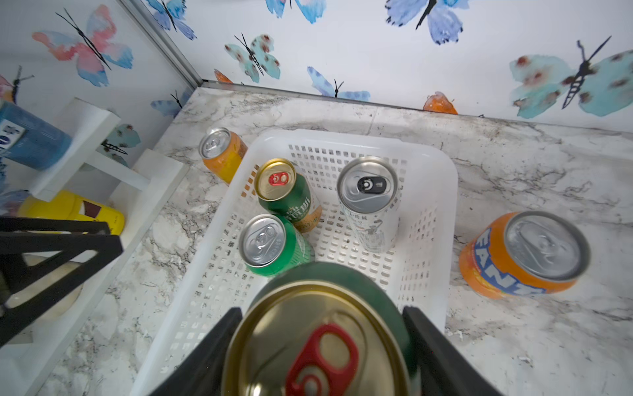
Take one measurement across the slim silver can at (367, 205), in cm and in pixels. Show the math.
Actual span ≈ 4.9 cm
Opposite edges: (343, 212), (400, 197)
Span in pixels = √((400 − 343)² + (212 − 197)²) = 59 px
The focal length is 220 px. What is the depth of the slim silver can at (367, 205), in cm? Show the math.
Distance = focal length × actual span ÷ span in pixels = 220 × 4.9 ÷ 59 = 18.3 cm
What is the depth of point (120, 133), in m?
0.545
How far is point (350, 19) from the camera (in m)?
0.347
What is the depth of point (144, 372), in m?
0.224
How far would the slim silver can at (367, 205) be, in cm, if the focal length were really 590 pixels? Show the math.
Distance = focal length × actual span ÷ span in pixels = 590 × 4.9 ÷ 59 = 49.0 cm
